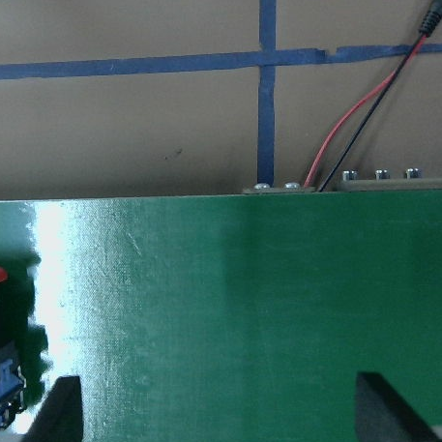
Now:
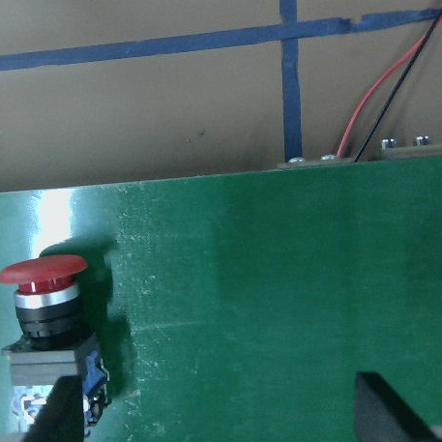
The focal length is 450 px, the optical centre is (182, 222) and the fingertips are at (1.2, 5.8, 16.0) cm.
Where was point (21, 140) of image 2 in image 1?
[3, 149]
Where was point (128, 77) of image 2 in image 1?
[110, 94]
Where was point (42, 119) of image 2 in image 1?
[24, 130]
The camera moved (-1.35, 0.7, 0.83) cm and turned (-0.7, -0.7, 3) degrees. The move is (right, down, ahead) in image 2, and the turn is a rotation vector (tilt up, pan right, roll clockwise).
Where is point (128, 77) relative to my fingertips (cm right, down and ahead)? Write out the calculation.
Match in image 1: (110, 94)
Lens distortion: small
With the camera's turn undone = (110, 94) rotated by (0.7, 0.7, -3) degrees = (109, 92)
Parallax in x = 109 - 128 = -19 px
Pixels from centre = 109 - 182 = -73 px
Depth = (focal length * move right - pixels from centre * move ahead) / parallax = (450 * (-1.35) - (-73) * 0.83) / (-19) = (-607.5 - (-60.59)) / (-19) = -546.91 / (-19) = 28.8 cm
Right of the camera = (x - centre x) * depth / focal length = (128 - 182) * 28.8 / 450 = -3.5 cm
Down from the camera = (y - centre y) * depth / focal length = (77 - 222) * 28.8 / 450 = -9.3 cm
From the fingertips = (right, down, depth) - fingertips = (-3.5, -9.3, 28.8) - (1.2, 5.8, 16.0) = (-4.7, -15.1, 12.8) cm
Would closing now pinch that exact spot? no
